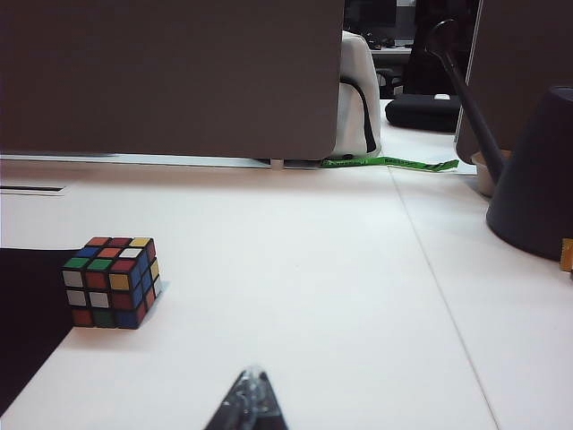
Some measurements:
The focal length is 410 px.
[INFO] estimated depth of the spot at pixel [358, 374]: 311 millimetres.
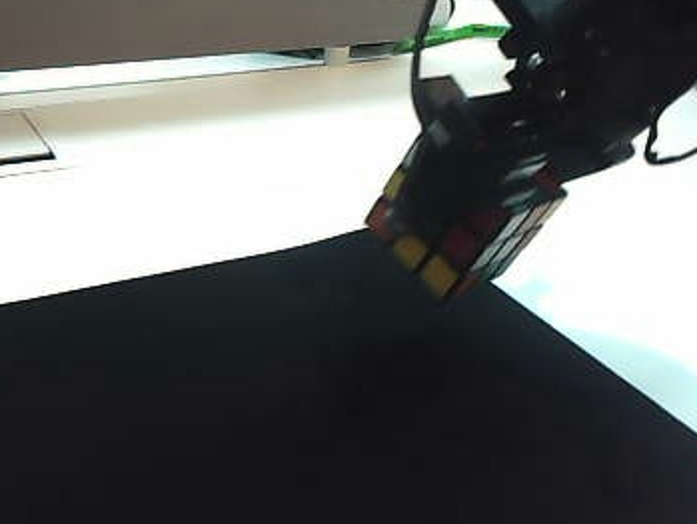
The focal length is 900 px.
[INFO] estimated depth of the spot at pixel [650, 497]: 394 millimetres.
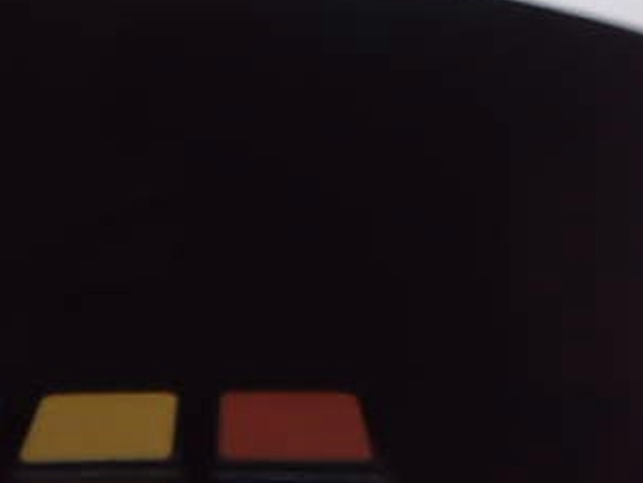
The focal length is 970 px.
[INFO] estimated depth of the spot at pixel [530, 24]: 177 millimetres.
